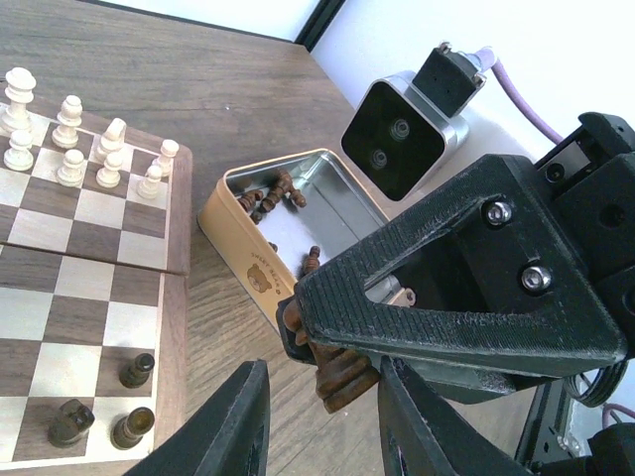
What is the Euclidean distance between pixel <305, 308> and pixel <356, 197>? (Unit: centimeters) Approximately 38.7 cm
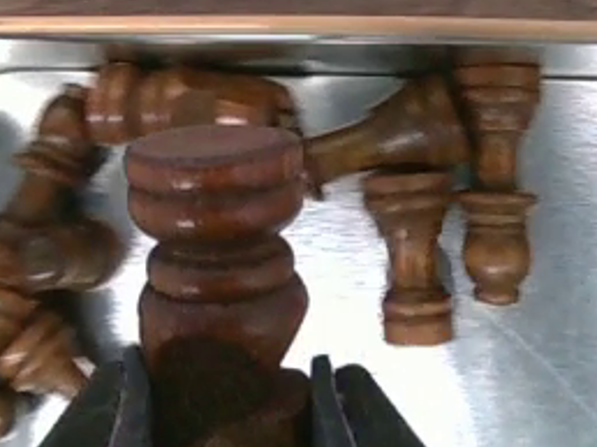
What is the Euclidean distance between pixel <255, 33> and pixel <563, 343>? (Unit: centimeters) Approximately 8.5 cm
